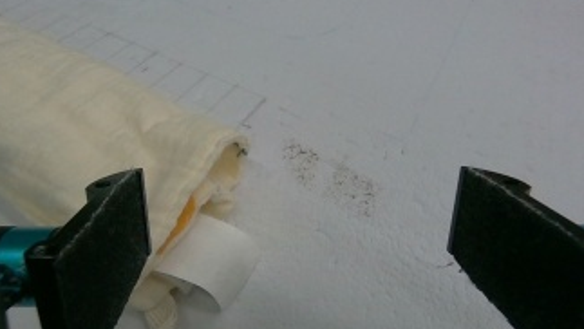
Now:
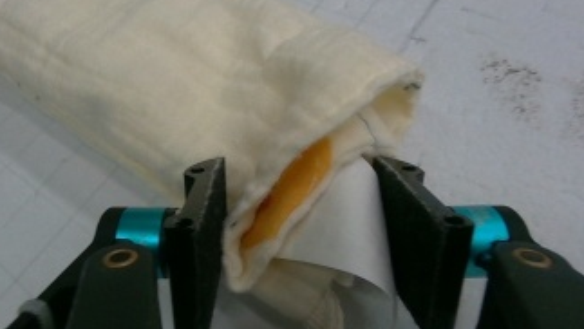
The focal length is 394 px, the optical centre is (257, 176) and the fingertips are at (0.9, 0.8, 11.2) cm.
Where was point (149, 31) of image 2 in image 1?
[55, 109]
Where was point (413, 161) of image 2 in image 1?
[231, 207]
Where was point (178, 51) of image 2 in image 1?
[76, 122]
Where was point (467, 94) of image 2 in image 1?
[271, 165]
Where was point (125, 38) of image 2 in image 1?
[37, 112]
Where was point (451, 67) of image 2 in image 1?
[264, 147]
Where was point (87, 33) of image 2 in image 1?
[7, 105]
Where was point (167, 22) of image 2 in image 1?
[70, 104]
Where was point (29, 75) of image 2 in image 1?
out of view
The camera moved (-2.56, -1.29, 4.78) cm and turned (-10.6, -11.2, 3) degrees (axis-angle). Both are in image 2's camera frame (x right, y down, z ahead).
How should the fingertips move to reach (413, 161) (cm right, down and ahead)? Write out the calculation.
Same point in image 1: (231, 207)
Lens distortion: small
With the camera's turn undone = (231, 207) rotated by (10.6, 11.2, -3) degrees = (308, 133)
Parallax in x = 308 − 413 = -105 px
Pixels from centre = 308 − 257 = 51 px
Depth = (focal length × move right − pixels from centre × move ahead) ÷ parallax = (394 × (-2.56) − 51 × 4.78) ÷ (-105) = (-1008.64 − 243.78) ÷ (-105) = -1252.42 ÷ (-105) = 11.9 cm
Right of the camera = (x − centre x) × depth ÷ focal length = (413 − 257) × 11.9 ÷ 394 = 4.7 cm
Down from the camera = (y − centre y) × depth ÷ focal length = (161 − 176) × 11.9 ÷ 394 = -0.5 cm
Offset = (right, down, depth) − fingertips = (4.7, -0.5, 11.9) − (0.9, 0.8, 11.2) = (3.8, -1.3, 0.7) cm
Would the fingertips close on that exact spot? maybe
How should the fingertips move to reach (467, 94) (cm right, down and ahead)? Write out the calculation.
Same point in image 1: (271, 165)
Lens distortion: small
With the camera's turn undone = (271, 165) rotated by (10.6, 11.2, -3) degrees = (348, 86)
Parallax in x = 348 − 467 = -119 px
Pixels from centre = 348 − 257 = 91 px
Depth = (focal length × move right − pixels from centre × move ahead) ÷ parallax = (394 × (-2.56) − 91 × 4.78) ÷ (-119) = (-1008.64 − 434.98) ÷ (-119) = -1443.62 ÷ (-119) = 12.1 cm
Right of the camera = (x − centre x) × depth ÷ focal length = (467 − 257) × 12.1 ÷ 394 = 6.4 cm
Down from the camera = (y − centre y) × depth ÷ focal length = (94 − 176) × 12.1 ÷ 394 = -2.5 cm
Offset = (right, down, depth) − fingertips = (6.4, -2.5, 12.1) − (0.9, 0.8, 11.2) = (5.5, -3.3, 0.9) cm
Would the fingertips close on that exact spot? no
